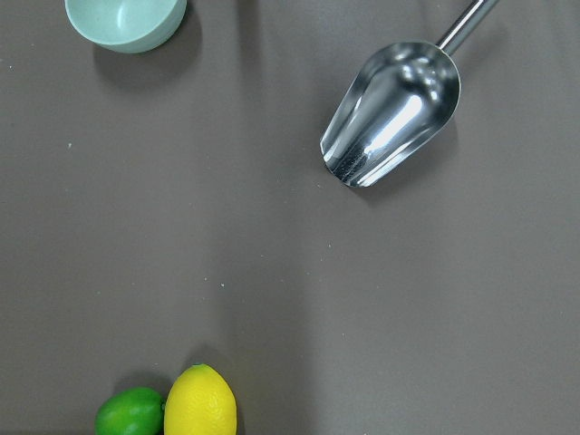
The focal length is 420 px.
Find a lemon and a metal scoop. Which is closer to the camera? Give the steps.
Lemon: at (200, 407), depth ≈ 37.2 cm
Metal scoop: at (401, 99), depth ≈ 41.2 cm
Comparison: 37.2 < 41.2
Closer to the camera: lemon
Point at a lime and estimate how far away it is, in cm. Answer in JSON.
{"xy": [133, 411], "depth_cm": 39.2}
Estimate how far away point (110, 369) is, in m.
0.448
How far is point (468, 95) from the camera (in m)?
0.427
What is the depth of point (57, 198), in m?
0.485
